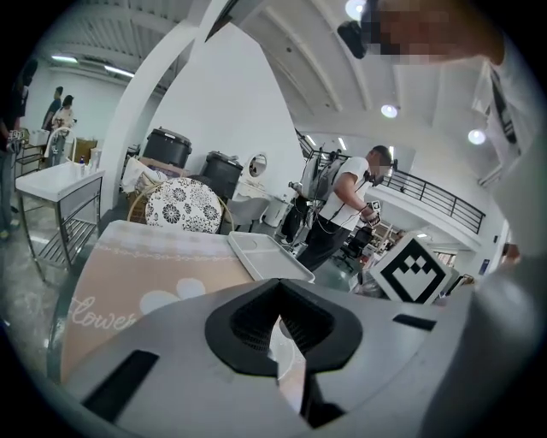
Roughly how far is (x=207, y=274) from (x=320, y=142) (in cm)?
785.0

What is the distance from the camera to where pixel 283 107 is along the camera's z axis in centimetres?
247.1

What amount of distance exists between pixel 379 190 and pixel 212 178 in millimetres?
4889

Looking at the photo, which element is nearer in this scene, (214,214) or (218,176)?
(214,214)

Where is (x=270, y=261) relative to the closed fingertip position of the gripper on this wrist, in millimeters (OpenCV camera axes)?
(-25, 104, 336)

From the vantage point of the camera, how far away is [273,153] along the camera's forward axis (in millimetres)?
2901

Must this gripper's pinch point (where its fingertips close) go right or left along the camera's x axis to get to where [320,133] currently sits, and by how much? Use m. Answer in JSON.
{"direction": "right", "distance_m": 2.245}

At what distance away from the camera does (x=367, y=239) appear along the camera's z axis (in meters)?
2.977

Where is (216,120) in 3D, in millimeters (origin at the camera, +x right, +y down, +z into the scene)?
(-1006, -1671, 1803)

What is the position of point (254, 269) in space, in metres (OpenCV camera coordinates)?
(-0.057, 0.140, 0.333)

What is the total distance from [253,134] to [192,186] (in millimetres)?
2297

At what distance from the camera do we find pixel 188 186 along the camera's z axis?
63.3 centimetres

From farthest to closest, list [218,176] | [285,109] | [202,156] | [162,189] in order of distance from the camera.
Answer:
[285,109]
[202,156]
[218,176]
[162,189]

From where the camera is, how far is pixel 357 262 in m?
3.295

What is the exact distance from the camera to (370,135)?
411.2cm

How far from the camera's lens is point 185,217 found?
0.590 metres

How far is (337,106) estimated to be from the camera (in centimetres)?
449.0

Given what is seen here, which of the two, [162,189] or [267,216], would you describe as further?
[267,216]

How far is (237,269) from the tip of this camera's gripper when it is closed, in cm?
27.5

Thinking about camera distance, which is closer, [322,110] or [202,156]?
[202,156]

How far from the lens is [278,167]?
125.83 inches

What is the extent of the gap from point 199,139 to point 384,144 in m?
6.214

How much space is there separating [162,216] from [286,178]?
3371 millimetres

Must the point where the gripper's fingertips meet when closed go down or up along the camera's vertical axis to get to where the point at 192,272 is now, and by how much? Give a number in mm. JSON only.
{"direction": "down", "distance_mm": 73}

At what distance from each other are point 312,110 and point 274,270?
25.730ft

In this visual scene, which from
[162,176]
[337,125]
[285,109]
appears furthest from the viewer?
[337,125]

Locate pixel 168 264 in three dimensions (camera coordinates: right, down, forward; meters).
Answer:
(-0.239, 0.107, 0.232)
